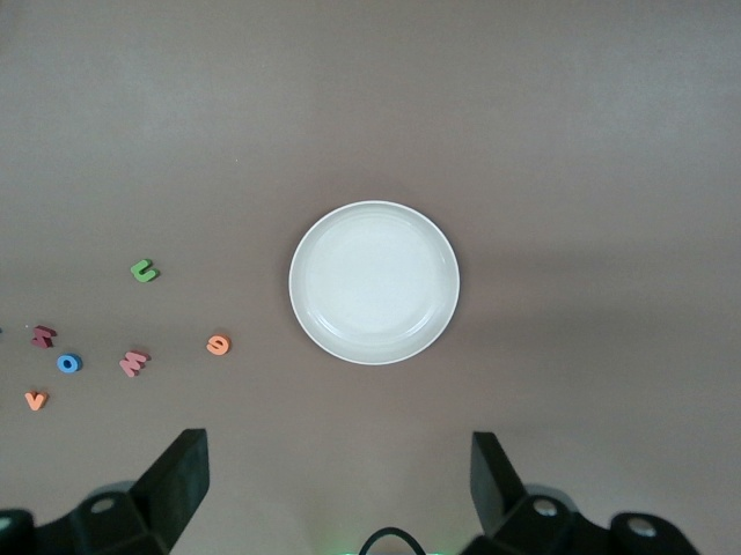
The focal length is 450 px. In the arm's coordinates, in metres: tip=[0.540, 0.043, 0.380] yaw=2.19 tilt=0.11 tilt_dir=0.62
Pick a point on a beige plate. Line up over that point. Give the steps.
Beige plate: pixel (373, 283)
Spot straight below the gripper: (360, 256)
Gap right in the image ≈ 0.014 m
Gap up in the image ≈ -0.033 m
Image right, in the arm's axes = (cos(yaw), sin(yaw)) = (cos(2.19), sin(2.19)) = (-0.580, 0.814)
Image up, in the arm's axes = (-sin(yaw), cos(yaw)) = (-0.814, -0.580)
Move = gap right × image right + gap up × image up = 0.014 × (-0.580, 0.814) + (-0.033) × (-0.814, -0.580) = (0.019, 0.031) m
Target = tip + move = (0.540, 0.043) + (0.019, 0.031) = (0.559, 0.074) m
Distance to move = √(0.019² + 0.031²) = 0.036 m
Lined up to begin with (within 0.02 m)? 0.036 ≥ 0.02, so no
